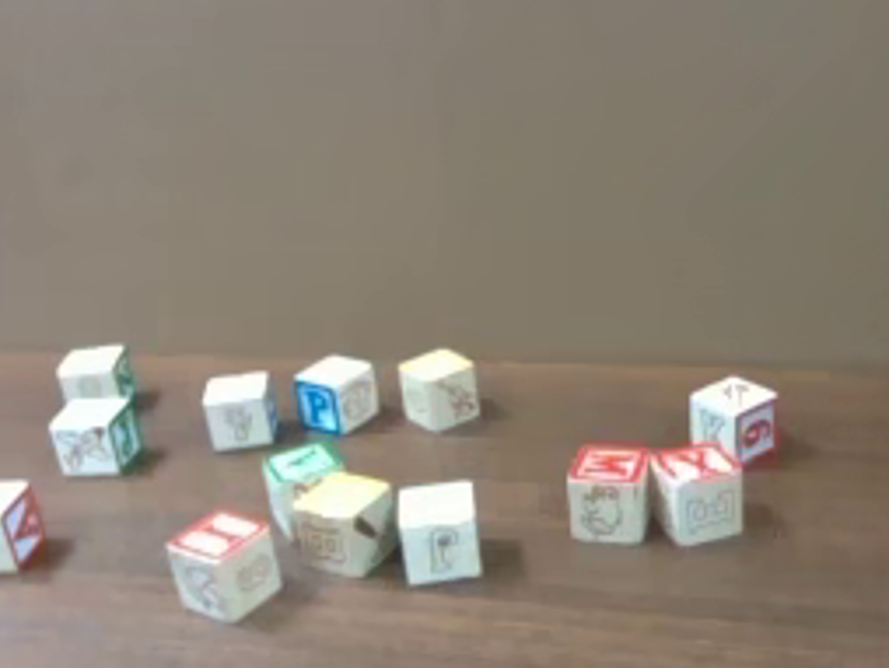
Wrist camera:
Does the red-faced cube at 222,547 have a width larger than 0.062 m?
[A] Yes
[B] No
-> B
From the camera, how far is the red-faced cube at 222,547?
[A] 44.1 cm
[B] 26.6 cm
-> A
